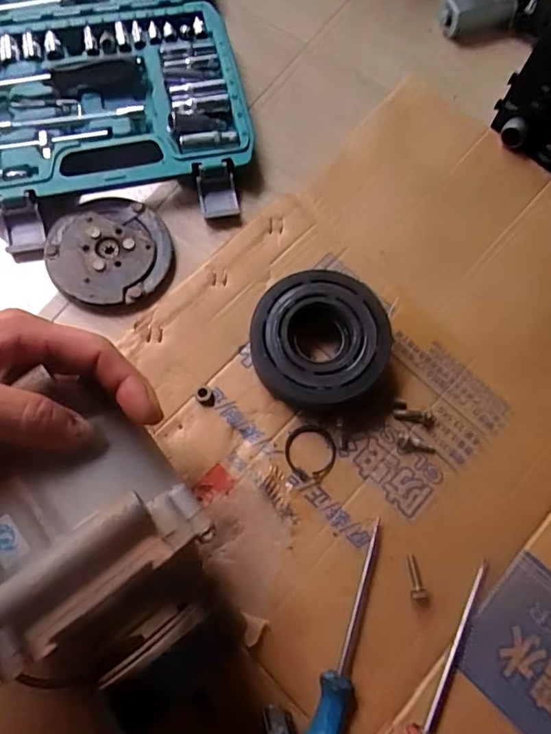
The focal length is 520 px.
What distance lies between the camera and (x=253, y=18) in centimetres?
52.7

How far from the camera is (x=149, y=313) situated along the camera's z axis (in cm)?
41.8

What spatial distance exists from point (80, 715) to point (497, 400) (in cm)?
36.0

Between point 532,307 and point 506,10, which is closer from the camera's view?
point 532,307

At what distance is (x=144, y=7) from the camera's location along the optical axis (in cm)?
49.2

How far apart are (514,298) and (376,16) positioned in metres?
0.344

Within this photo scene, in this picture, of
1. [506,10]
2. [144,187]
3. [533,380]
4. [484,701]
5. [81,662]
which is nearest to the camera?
[81,662]

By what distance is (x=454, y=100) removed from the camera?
520 millimetres

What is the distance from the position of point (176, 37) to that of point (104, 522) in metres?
0.451

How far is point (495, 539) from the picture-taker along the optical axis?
37.3 cm

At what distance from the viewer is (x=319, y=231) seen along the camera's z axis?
448 mm

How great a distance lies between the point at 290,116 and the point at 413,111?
117 mm

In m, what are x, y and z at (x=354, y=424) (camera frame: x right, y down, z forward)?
(0.060, 0.043, 0.396)

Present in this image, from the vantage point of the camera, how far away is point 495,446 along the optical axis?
0.396m

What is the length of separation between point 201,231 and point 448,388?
9.68 inches

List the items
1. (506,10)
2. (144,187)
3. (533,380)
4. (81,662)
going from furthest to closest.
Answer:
(506,10), (144,187), (533,380), (81,662)

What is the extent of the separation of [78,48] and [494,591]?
572 millimetres

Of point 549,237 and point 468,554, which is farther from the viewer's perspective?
point 549,237

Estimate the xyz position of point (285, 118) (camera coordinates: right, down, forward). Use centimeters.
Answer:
(1.0, -23.9, 50.5)

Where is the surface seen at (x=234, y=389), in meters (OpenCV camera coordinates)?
(-0.032, 0.017, 0.405)

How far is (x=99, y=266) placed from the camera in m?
0.428

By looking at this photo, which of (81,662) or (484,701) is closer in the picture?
(81,662)

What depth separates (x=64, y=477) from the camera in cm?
25.9
